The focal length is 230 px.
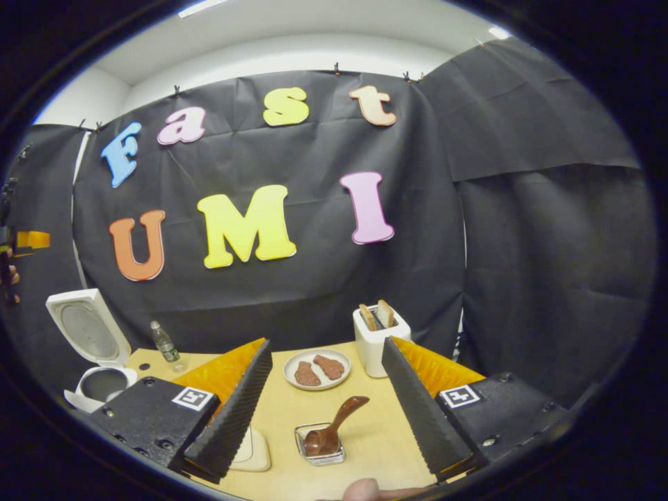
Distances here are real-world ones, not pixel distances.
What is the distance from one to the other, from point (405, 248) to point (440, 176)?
0.446 metres

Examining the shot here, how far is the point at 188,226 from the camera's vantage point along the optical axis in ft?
2.476

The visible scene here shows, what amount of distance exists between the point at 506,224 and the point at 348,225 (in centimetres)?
66.3

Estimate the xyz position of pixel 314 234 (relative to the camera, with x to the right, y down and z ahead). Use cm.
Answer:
(-7.2, -6.8, 85.0)

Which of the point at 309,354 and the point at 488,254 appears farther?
the point at 488,254

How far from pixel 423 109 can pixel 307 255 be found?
3.573 ft

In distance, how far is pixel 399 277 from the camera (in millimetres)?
912

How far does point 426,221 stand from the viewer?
925mm

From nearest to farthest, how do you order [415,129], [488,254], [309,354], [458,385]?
1. [458,385]
2. [309,354]
3. [488,254]
4. [415,129]

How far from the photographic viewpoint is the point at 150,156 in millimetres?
651

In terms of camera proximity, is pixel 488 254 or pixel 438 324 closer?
pixel 488 254

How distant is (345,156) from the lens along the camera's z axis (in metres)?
0.878

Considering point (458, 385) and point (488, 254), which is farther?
point (488, 254)

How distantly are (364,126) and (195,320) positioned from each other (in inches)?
48.03

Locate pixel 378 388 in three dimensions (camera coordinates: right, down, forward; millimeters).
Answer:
(126, 418, 487)

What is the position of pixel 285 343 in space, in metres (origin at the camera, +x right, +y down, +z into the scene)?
(-0.194, 0.430, 0.829)

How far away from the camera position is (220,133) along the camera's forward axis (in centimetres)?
76.8

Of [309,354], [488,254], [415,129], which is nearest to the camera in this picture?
[309,354]

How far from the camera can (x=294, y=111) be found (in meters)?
0.840

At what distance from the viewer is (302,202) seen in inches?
33.45

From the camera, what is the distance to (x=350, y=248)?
0.868 meters

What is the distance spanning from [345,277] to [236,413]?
31.86 inches

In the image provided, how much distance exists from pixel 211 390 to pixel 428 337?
1113 millimetres
